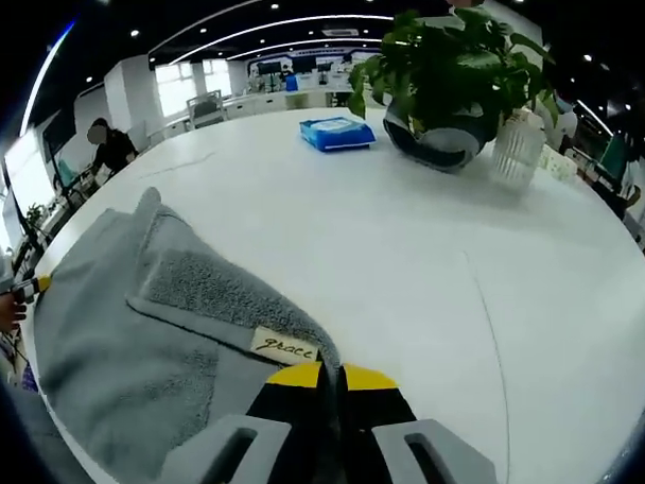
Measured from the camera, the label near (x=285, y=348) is 0.113 m away.
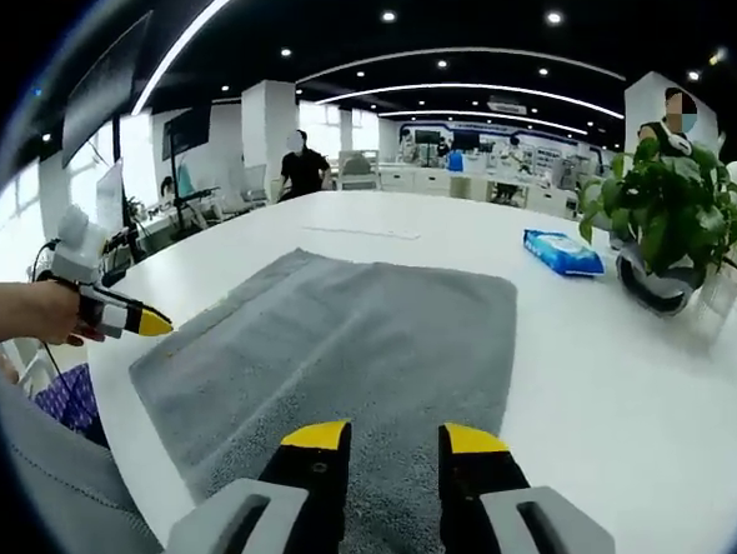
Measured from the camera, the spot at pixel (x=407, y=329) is 0.249 m away.
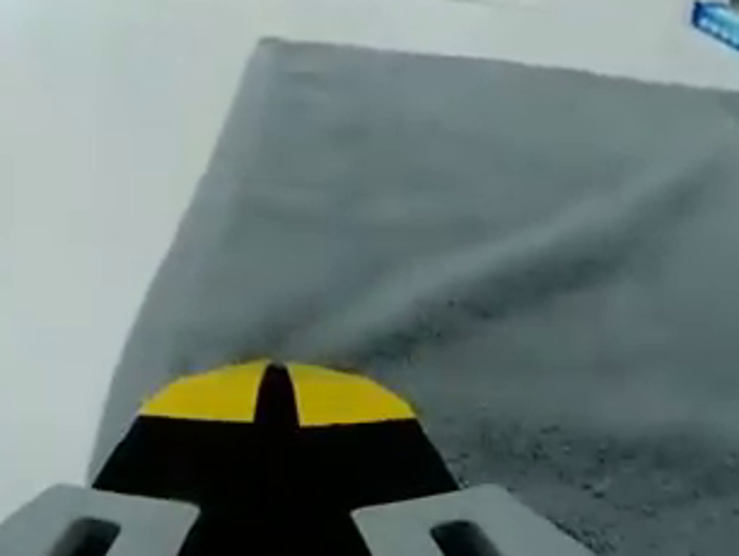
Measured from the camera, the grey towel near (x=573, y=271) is 0.177 m away.
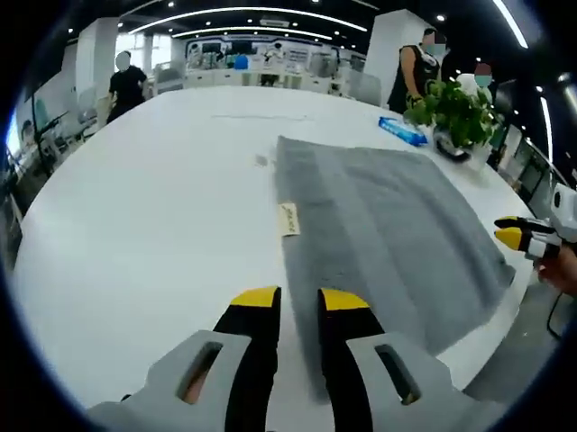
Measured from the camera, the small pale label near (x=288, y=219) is 0.188 m away.
